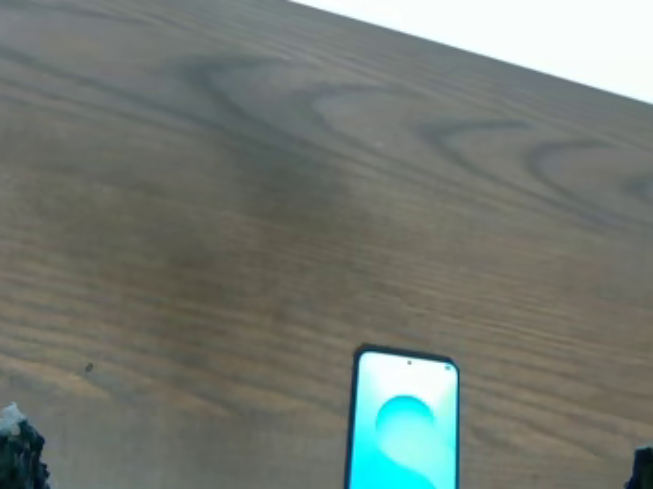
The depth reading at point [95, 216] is 41.1 cm.
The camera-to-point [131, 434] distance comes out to 36.1 cm.
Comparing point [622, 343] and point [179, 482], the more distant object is point [622, 343].
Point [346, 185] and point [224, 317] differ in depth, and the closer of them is point [224, 317].
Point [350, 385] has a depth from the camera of 40.6 cm.
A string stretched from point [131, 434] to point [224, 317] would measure 9.3 cm.
